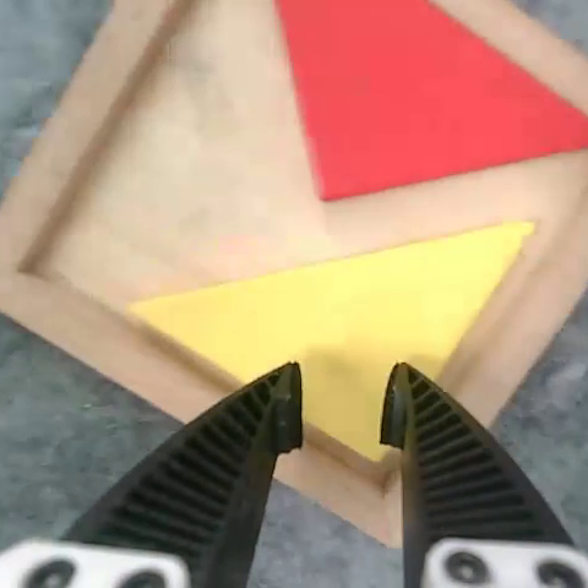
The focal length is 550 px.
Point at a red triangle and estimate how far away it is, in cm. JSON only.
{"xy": [425, 98], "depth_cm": 12.9}
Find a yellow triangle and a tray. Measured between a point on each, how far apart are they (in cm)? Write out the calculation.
Yellow triangle: at (350, 306), depth ≈ 13.6 cm
Tray: at (44, 306), depth ≈ 13.5 cm
Difference across the image ≈ 7.4 cm
Depth difference = 13.6 − 13.5 = 0.1 cm
Straight-line distance = √(difference across the image² + depth difference²) = √(7.4² + 0.1²) = 7.4 cm
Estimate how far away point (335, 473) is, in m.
0.141
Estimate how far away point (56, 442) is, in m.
0.141
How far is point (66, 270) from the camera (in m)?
0.136
